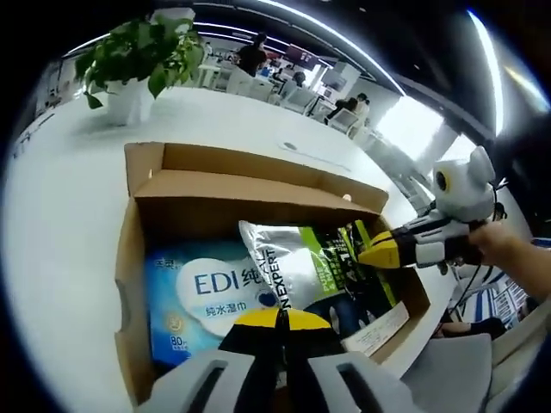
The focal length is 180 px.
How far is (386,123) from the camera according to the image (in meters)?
3.928

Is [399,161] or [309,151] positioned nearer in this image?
[309,151]

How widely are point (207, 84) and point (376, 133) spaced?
13.741 ft

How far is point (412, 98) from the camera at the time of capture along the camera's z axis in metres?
3.098

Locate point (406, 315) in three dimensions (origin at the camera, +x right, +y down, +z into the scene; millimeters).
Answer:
(151, 111, 165)

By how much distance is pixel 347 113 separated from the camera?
2.378 meters

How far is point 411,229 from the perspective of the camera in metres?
0.177

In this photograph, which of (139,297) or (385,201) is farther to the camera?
(385,201)

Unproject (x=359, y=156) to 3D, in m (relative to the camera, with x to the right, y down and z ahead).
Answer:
(0.392, -0.358, 0.841)

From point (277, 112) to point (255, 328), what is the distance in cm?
90.4

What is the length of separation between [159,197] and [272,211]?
95 mm

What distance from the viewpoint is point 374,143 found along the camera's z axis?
3.940 m

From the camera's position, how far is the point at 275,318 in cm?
8.9

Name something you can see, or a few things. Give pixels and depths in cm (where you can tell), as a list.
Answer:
- open cardboard box (129,258): 8.0 cm
- blue wipes pack (197,292): 12.7 cm
- white table (52,223)
- silver-and-green pouch (301,267): 14.8 cm

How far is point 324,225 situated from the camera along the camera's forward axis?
0.670 feet

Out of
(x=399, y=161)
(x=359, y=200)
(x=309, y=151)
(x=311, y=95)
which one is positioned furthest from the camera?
(x=399, y=161)

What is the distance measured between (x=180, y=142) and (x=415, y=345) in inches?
24.15

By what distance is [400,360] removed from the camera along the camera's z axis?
0.609ft
